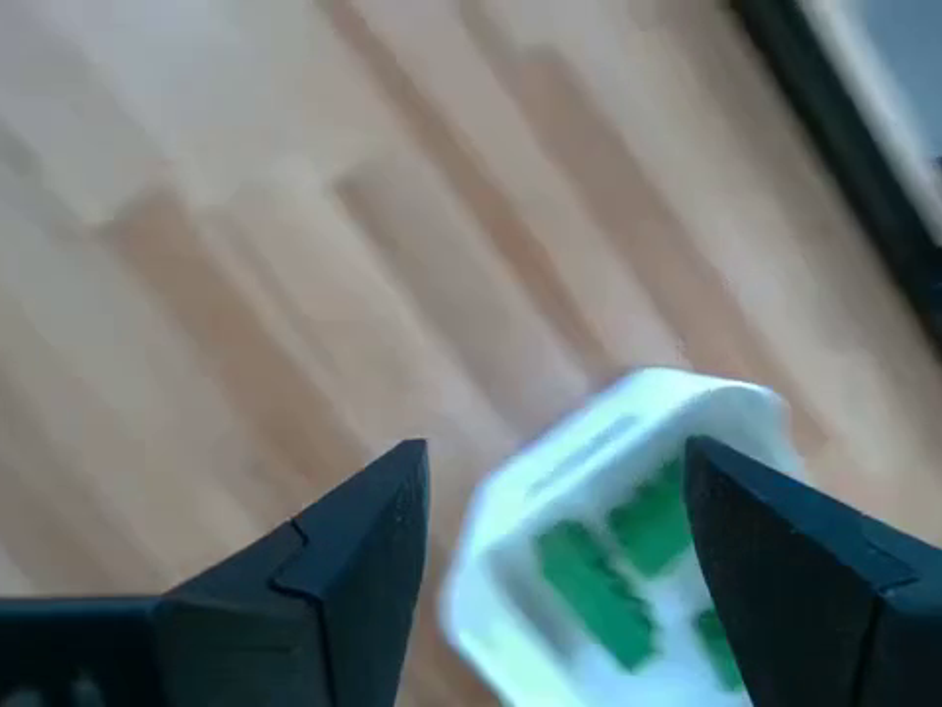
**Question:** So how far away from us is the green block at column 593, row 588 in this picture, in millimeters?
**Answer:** 275

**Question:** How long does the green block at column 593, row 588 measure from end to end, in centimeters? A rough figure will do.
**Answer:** 7

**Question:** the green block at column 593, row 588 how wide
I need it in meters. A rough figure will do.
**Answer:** 0.03

